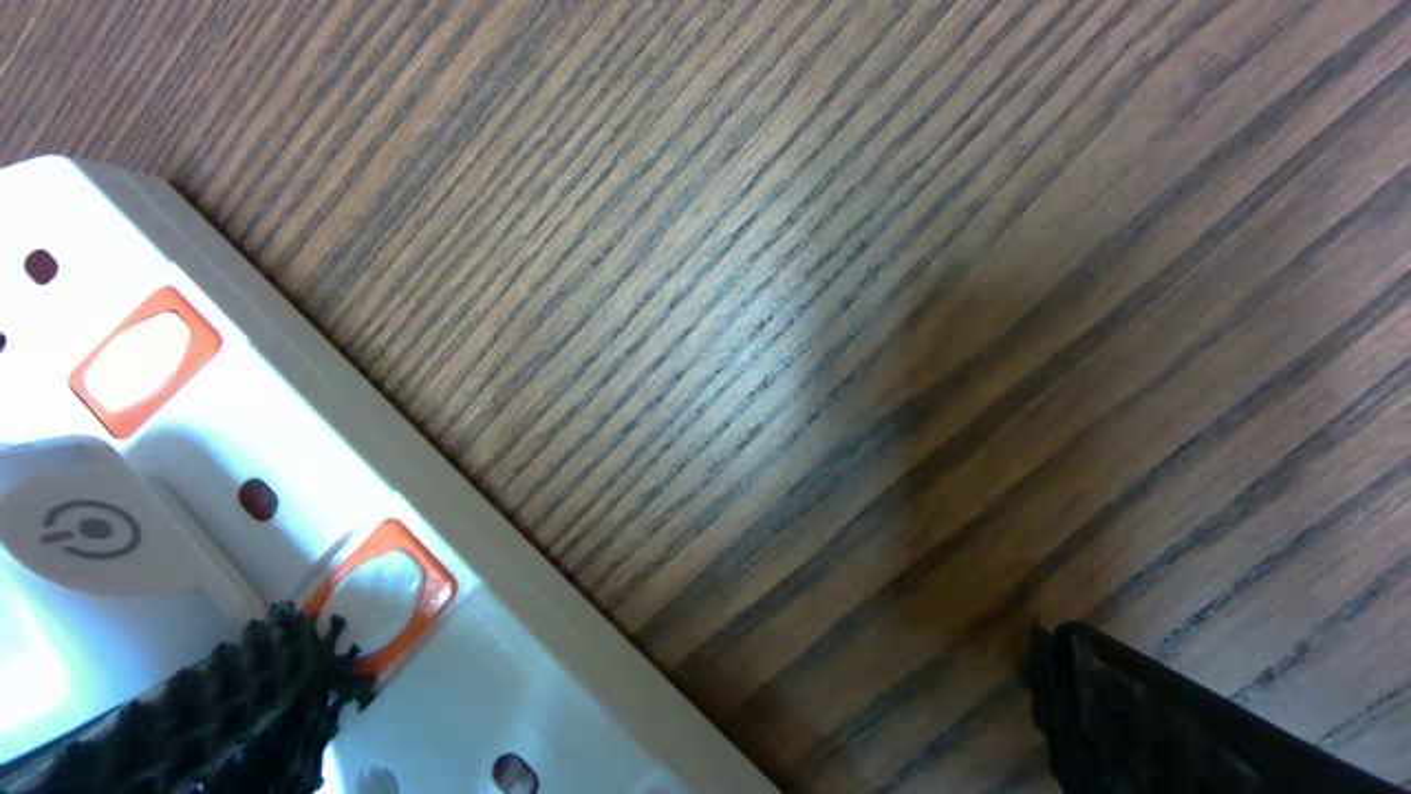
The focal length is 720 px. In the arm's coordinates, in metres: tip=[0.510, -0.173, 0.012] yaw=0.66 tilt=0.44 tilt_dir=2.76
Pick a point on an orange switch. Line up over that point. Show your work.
Orange switch: at (386, 603)
Spot straight below the gripper: (725, 609)
Offset right in the image ≈ -0.045 m
Offset up in the image ≈ 0.004 m
Image right, in the arm's axes = (cos(yaw), sin(yaw)) = (cos(0.66), sin(0.66)) = (0.790, 0.613)
Image up, in the arm's axes = (-sin(yaw), cos(yaw)) = (-0.613, 0.790)
Move = offset right × image right + offset up × image up = -0.045 × (0.790, 0.613) + 0.004 × (-0.613, 0.790) = (-0.038, -0.024) m
New position = tip + move = (0.510, -0.173) + (-0.038, -0.024) = (0.472, -0.197) m
Length of the move = √((-0.038)² + (-0.024)²) = 0.045 m
Lined up before the move (within 0.02 m)? 0.045 ≥ 0.02, so no
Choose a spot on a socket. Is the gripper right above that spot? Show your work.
Socket: at (210, 431)
Spot straight below the gripper: (725, 609)
Offset right in the image ≈ -0.076 m
Offset up in the image ≈ 0.027 m
Image right, in the arm's axes = (cos(yaw), sin(yaw)) = (cos(0.66), sin(0.66)) = (0.790, 0.613)
Image up, in the arm's axes = (-sin(yaw), cos(yaw)) = (-0.613, 0.790)
Move = offset right × image right + offset up × image up = -0.076 × (0.790, 0.613) + 0.027 × (-0.613, 0.790) = (-0.077, -0.025) m
New position = tip + move = (0.510, -0.173) + (-0.077, -0.025) = (0.433, -0.198) m
Length of the move = √((-0.077)² + (-0.025)²) = 0.081 m
Lined up (within 0.02 m)? 0.081 ≥ 0.02, so no
